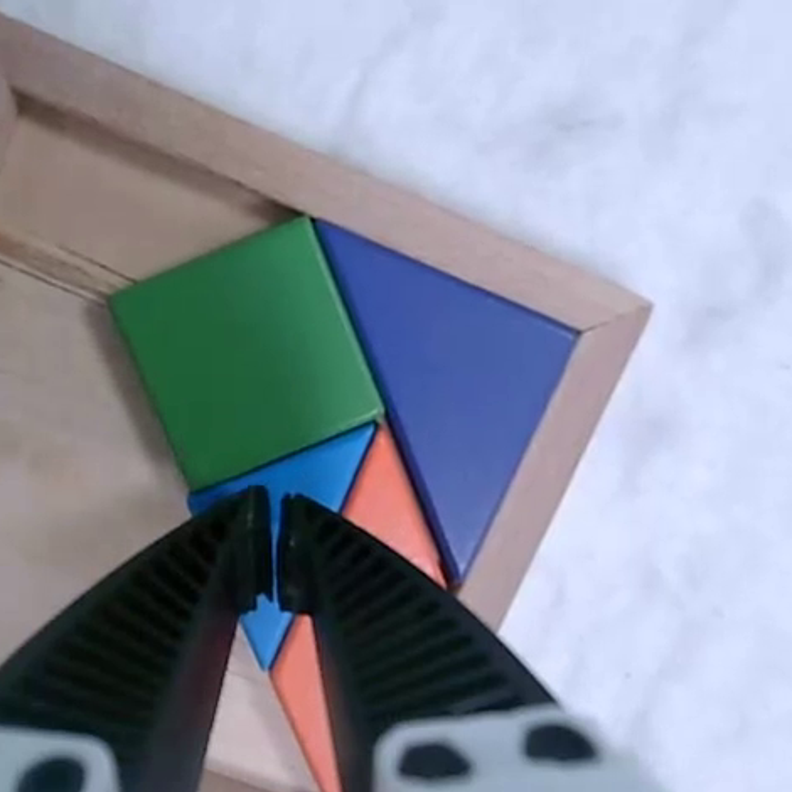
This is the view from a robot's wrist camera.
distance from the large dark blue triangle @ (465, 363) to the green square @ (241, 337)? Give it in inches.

1.4

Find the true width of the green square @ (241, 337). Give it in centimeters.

3.4

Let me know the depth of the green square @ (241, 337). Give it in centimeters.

12.2

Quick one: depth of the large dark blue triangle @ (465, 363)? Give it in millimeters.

124

